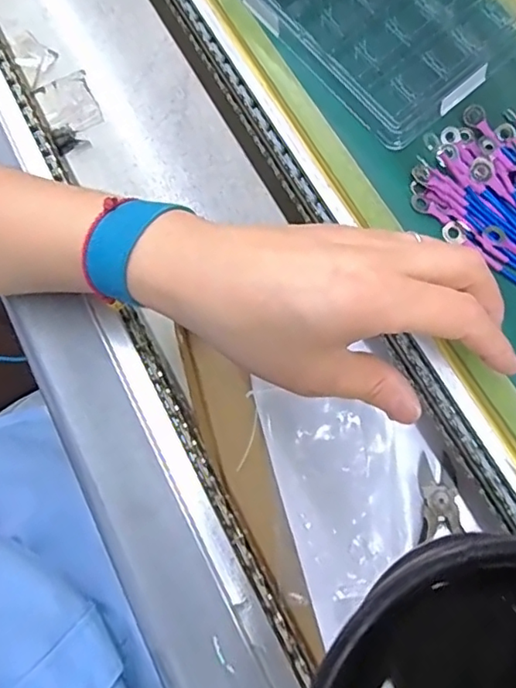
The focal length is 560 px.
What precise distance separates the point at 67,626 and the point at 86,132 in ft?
1.110

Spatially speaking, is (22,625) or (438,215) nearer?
(22,625)

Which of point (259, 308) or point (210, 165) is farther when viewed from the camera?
point (210, 165)

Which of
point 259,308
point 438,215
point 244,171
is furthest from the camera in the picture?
point 244,171

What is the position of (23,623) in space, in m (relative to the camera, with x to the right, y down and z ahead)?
(-0.092, 0.106, 0.262)

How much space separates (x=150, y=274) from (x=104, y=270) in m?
0.021

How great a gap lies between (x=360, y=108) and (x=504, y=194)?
95 millimetres

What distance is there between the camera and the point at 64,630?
271mm

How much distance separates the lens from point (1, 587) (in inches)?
10.39

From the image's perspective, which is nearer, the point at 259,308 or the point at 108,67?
the point at 259,308

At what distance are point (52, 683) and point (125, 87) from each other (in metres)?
0.393

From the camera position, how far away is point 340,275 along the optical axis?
21.0 cm

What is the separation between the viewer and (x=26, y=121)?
1.102 feet

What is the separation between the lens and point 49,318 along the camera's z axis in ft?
0.954

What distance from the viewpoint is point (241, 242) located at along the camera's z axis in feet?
0.745

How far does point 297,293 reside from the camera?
21.0 centimetres

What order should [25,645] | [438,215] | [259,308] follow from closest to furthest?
[259,308] → [25,645] → [438,215]

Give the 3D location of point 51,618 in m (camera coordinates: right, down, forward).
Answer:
(-0.084, 0.108, 0.270)

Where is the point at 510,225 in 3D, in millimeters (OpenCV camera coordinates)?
(137, -65, 288)

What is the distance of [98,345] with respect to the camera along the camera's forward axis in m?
0.298

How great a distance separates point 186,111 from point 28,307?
0.240 meters

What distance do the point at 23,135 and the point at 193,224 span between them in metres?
0.169

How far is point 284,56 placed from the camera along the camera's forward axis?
317 millimetres
